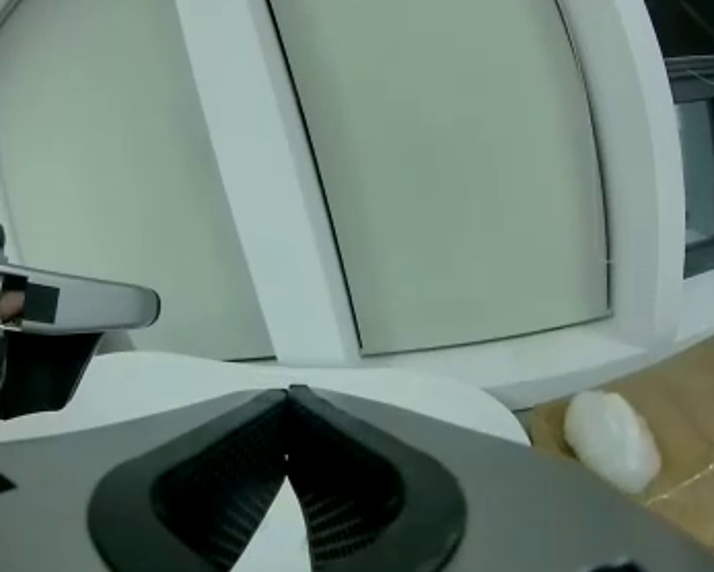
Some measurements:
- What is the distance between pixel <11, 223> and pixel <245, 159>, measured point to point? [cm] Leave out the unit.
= 161.3
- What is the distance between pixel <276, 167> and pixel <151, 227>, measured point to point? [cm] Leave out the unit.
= 61.0
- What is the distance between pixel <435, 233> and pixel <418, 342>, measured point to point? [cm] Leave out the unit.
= 34.8
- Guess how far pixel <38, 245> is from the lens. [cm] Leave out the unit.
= 107.9
